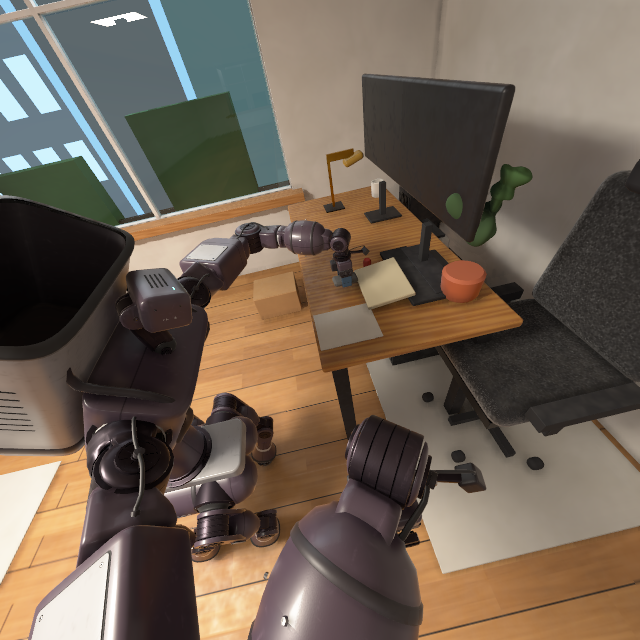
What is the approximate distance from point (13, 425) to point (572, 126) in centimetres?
196.9

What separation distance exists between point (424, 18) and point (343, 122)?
732 mm

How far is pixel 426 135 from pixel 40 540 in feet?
8.176

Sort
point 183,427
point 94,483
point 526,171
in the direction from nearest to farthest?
point 94,483 → point 183,427 → point 526,171

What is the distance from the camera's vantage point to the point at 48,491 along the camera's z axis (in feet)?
4.987

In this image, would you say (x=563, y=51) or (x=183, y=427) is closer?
(x=183, y=427)

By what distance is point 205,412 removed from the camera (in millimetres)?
1714

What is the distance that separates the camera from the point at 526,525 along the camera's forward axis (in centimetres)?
109.0

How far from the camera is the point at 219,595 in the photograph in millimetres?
1101

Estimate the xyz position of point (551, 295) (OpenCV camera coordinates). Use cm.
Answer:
(89.7, -9.5, 104.1)

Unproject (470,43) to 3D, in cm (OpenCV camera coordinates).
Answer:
(86.9, -159.7, 155.2)

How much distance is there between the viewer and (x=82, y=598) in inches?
11.24

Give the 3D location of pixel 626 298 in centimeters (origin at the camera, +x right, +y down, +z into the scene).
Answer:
(92.5, -6.5, 81.1)

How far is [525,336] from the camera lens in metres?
1.019

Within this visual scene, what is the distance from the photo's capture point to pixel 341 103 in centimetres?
195.6

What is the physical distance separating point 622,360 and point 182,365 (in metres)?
1.264

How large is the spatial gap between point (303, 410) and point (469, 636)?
107.3cm

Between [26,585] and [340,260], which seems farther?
[26,585]

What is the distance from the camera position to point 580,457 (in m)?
1.220

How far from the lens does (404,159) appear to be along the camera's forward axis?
3.495 feet

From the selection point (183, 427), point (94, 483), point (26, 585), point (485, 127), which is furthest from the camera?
point (26, 585)

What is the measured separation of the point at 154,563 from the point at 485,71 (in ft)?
7.633
